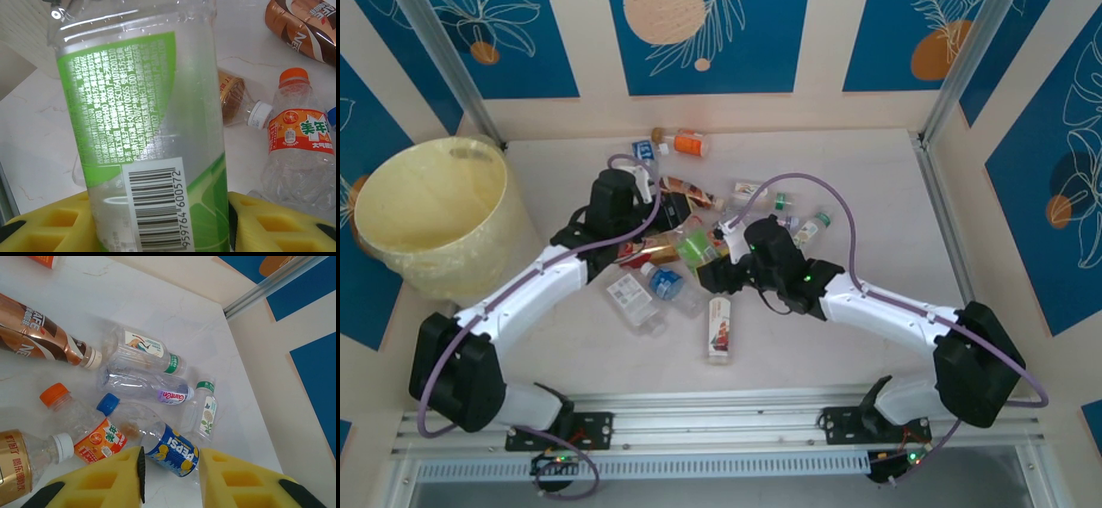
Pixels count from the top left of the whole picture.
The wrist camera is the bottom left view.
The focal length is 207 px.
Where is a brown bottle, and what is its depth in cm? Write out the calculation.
Position in the image: (36, 335)
Edge pixels: (35, 357), (53, 322)
Span in the image = √((53 − 35)² + (357 − 322)²) = 39 px
True span ≈ 4.9 cm
Depth = focal length × true span ÷ span in the image = 207 × 4.9 ÷ 39 = 26.0 cm
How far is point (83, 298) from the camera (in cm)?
36.5
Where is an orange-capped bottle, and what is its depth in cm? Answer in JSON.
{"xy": [84, 426], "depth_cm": 23.9}
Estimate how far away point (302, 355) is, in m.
0.634
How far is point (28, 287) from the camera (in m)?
0.307
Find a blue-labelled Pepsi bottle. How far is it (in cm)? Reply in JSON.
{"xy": [170, 447], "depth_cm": 30.2}
